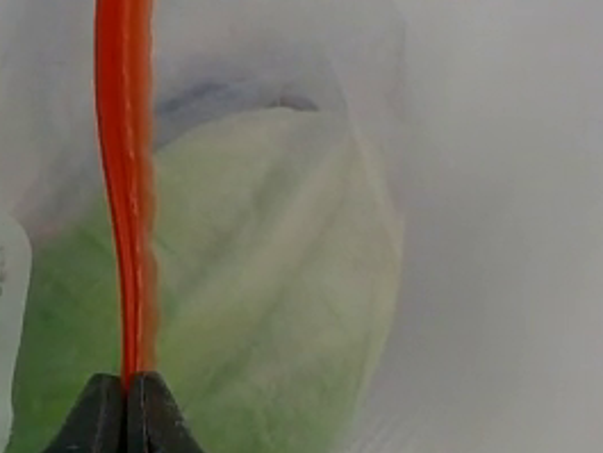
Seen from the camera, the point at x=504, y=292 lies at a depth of 39 centimetres.
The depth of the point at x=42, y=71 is 38 centimetres.
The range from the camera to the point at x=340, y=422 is 37 centimetres.
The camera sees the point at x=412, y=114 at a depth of 39 centimetres.
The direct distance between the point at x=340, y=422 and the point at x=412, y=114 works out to 13 centimetres.
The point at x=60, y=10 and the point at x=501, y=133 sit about 20 centimetres from each other.
